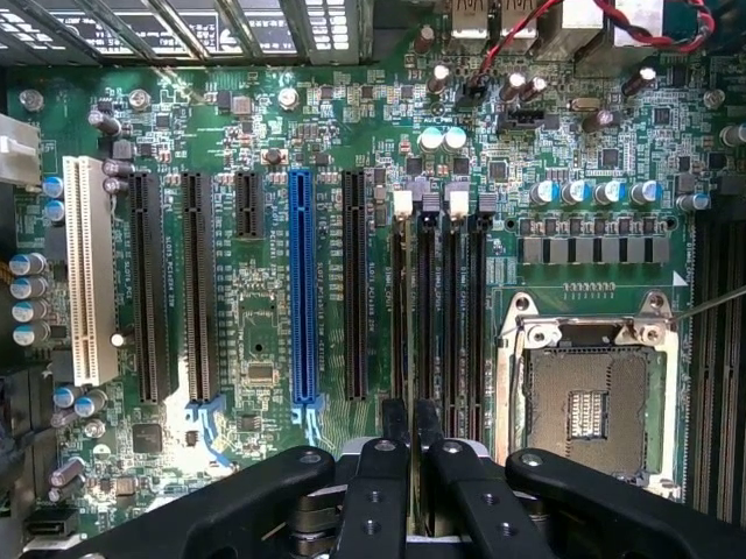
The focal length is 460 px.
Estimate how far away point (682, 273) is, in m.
0.19
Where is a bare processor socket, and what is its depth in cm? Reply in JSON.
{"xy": [589, 408], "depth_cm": 19.1}
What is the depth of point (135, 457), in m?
0.19
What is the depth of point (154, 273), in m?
0.18
